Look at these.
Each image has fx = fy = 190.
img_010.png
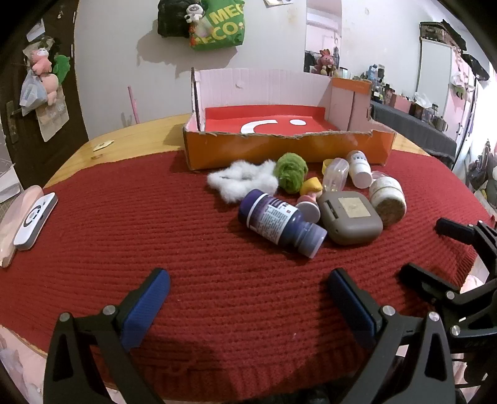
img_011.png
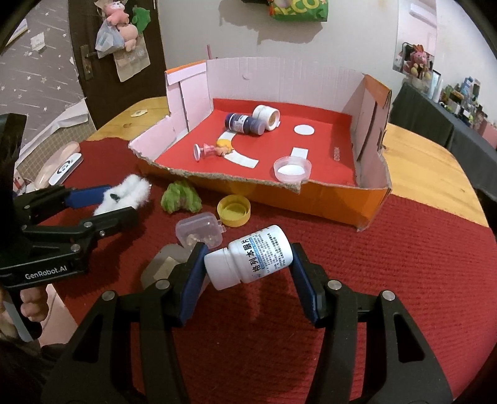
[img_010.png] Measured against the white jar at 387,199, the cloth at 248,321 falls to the left in the image.
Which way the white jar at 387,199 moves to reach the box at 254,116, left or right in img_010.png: left.
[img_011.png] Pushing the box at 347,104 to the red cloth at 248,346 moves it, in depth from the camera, closer
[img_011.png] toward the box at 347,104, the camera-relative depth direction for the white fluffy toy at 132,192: farther
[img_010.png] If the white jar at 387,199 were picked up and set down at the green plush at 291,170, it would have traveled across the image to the left.
